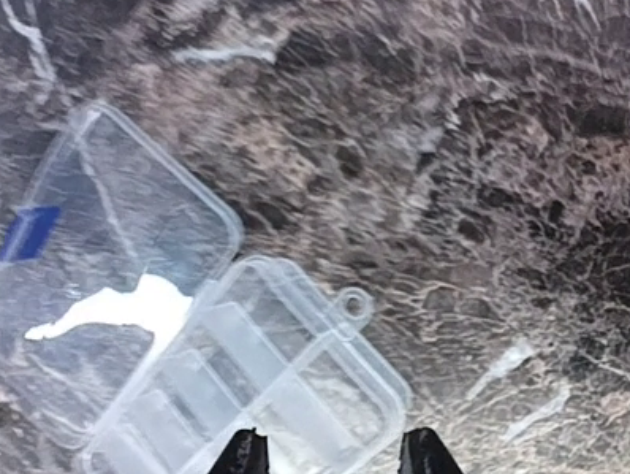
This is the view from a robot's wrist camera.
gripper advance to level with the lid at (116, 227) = 102 mm.
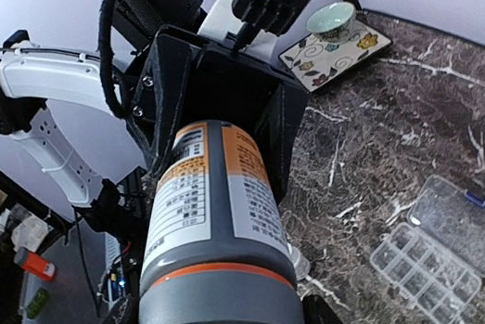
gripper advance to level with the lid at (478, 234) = 143 mm.
